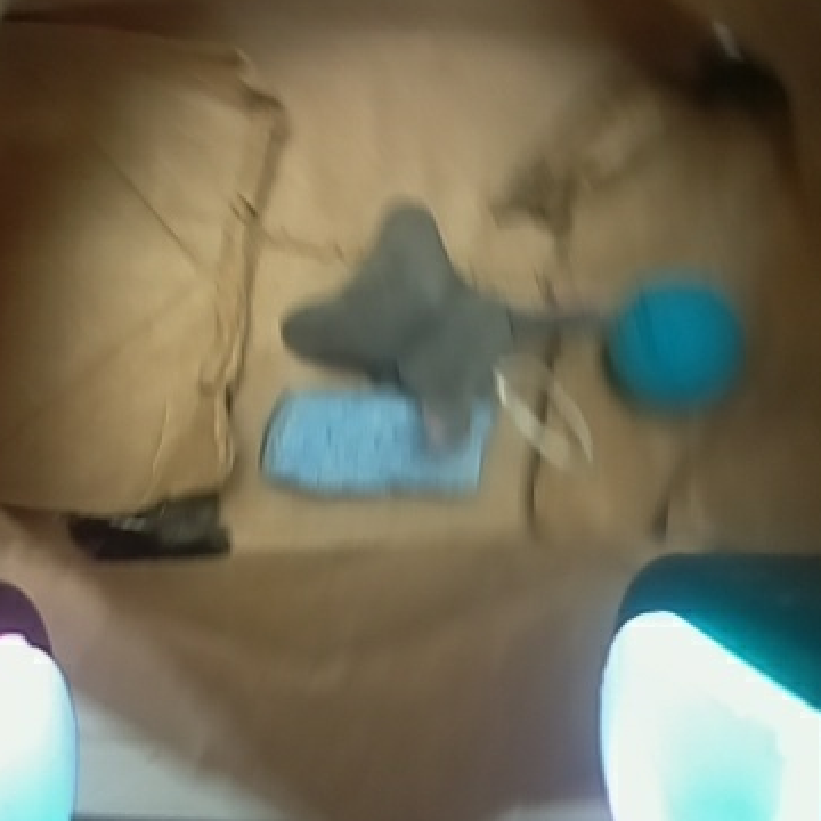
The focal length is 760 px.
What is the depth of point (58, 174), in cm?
23.8
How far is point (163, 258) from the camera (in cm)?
24.0
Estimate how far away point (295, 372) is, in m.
0.242
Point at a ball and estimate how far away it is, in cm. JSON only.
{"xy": [676, 340], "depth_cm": 22.4}
